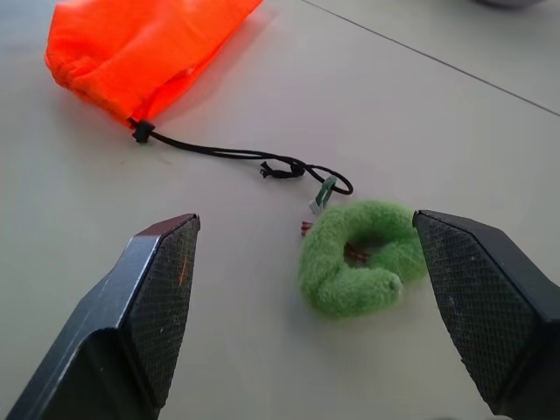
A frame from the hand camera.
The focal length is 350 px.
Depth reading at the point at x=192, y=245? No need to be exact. about 10 cm
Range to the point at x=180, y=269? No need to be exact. about 8 cm
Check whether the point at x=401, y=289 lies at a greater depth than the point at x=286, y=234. nope
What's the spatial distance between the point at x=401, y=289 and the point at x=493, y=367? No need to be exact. about 7 cm
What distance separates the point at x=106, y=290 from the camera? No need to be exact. about 6 cm
